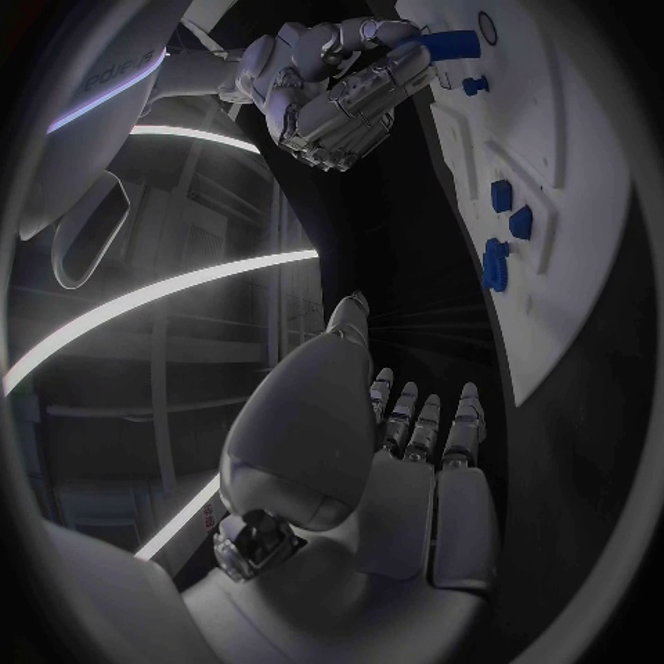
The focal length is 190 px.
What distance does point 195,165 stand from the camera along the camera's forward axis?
1618mm

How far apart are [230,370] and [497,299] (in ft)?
7.620

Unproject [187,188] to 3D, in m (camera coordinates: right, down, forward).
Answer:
(-1.749, -1.362, 1.584)

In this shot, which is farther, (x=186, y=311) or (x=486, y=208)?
(x=186, y=311)

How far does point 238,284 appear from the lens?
2129 millimetres

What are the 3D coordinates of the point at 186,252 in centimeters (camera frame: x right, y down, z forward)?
(-166.9, -71.6, 166.1)

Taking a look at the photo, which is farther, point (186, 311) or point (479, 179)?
point (186, 311)

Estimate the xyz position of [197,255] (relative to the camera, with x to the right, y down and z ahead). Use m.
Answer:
(-1.588, -0.711, 1.773)

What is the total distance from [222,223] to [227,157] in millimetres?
867

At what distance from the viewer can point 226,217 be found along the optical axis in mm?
2046

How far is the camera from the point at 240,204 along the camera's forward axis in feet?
7.179

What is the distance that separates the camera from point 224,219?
203.4 cm

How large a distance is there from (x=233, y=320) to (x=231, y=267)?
787mm

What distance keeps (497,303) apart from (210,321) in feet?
7.597

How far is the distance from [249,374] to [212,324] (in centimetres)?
66.1

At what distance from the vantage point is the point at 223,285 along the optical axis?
6.481ft

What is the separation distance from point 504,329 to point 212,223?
2664 millimetres

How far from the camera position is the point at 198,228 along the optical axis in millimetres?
1765

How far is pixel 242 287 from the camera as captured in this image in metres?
2.169

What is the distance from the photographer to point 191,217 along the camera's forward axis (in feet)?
5.510
